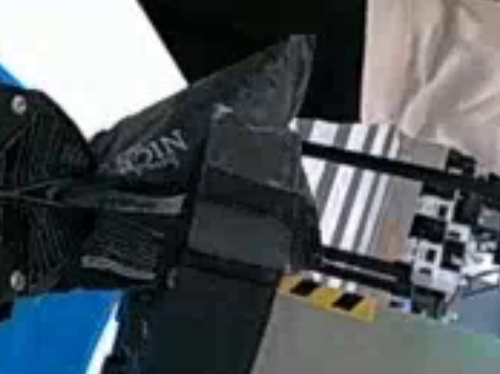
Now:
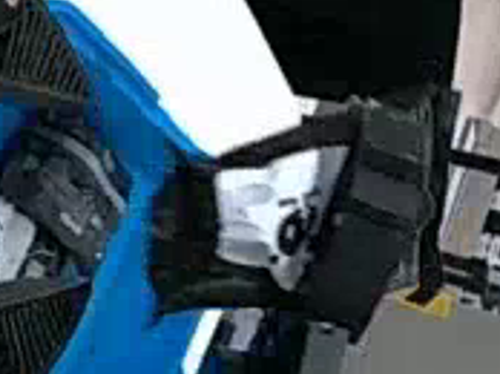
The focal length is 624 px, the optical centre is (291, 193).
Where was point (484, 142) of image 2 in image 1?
[407, 150]
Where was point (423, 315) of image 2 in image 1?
[346, 318]
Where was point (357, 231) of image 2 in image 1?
moved
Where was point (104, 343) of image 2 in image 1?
out of view
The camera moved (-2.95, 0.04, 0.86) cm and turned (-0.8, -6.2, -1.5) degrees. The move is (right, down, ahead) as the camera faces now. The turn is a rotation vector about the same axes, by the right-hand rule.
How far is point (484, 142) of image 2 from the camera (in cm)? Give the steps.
In image 1: (407, 150)
Lens distortion: small
Without the rotation = (407, 150) rotated by (0.8, 6.2, 1.5) degrees = (480, 144)
Parallax in x = 480 − 484 = -4 px, too small to triangulate
Depth by eye ≈ 576.4 cm
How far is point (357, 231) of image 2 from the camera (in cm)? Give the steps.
In image 1: it moved, so can't triangulate
Depth by eye ≈ 19.5 cm
